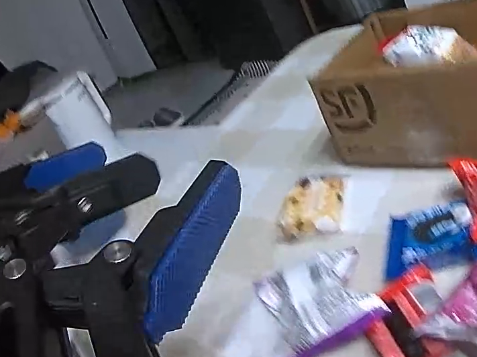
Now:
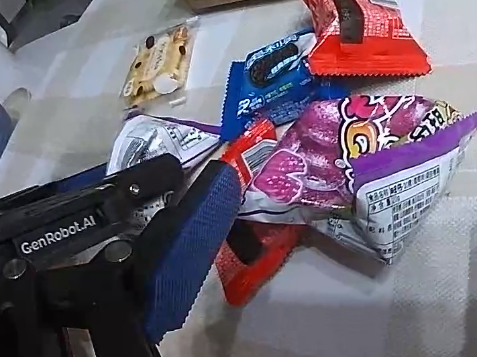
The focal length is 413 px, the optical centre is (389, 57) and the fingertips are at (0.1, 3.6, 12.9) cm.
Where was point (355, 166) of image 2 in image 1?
out of view
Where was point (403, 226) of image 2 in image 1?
out of view
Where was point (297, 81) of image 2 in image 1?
[457, 242]
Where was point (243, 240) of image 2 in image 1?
[416, 348]
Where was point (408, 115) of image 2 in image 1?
out of view
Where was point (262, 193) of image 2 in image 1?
[448, 319]
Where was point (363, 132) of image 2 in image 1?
out of view
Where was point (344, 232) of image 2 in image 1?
out of view
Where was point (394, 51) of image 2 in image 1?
out of view
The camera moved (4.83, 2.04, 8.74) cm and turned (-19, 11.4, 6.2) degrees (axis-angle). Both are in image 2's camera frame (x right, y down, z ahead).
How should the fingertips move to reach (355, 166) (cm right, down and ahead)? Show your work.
Match in image 1: out of view, so can't triangulate
Depth by eye ~ 13.9 cm
Right of the camera = (x - centre x) * depth / focal length = (355 - 389) * 13.9 / 413 = -1.1 cm
Down from the camera = (y - centre y) * depth / focal length = (166 - 57) * 13.9 / 413 = 3.7 cm
Offset = (right, down, depth) - fingertips = (-1.1, 3.7, 13.9) - (0.1, 3.6, 12.9) = (-1.2, 0.1, 1.0) cm
Is that point where the fingertips would close? maybe
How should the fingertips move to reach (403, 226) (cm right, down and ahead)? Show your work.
Match in image 1: out of view, so can't triangulate
Depth by eye ~ 14.0 cm
Right of the camera ~ 0.5 cm
Down from the camera ~ 6.1 cm
Offset = (right, down, depth) - fingertips = (0.5, 6.1, 14.0) - (0.1, 3.6, 12.9) = (0.4, 2.5, 1.1) cm
Is that point where the fingertips would close? no
